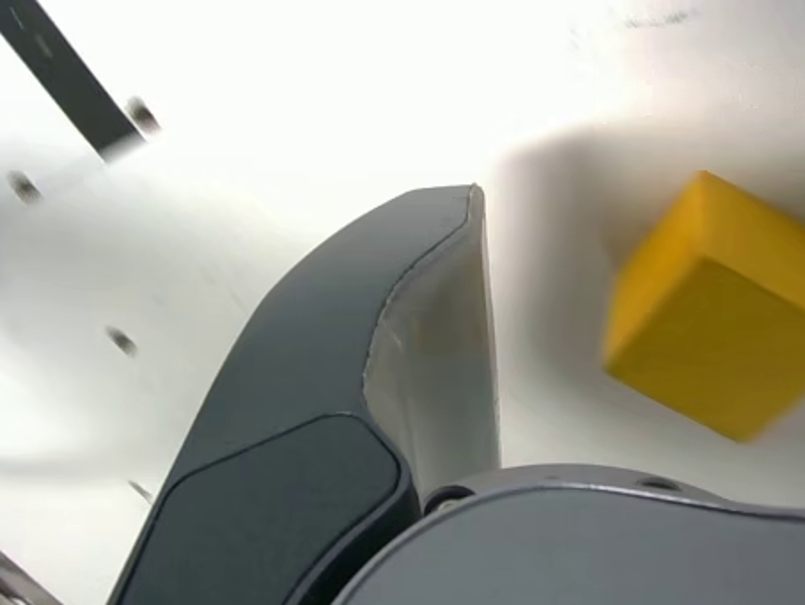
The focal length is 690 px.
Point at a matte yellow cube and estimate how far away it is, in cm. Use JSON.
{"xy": [734, 316], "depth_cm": 14.5}
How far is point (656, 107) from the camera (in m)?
0.166
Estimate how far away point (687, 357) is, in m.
0.154
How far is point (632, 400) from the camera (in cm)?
21.9
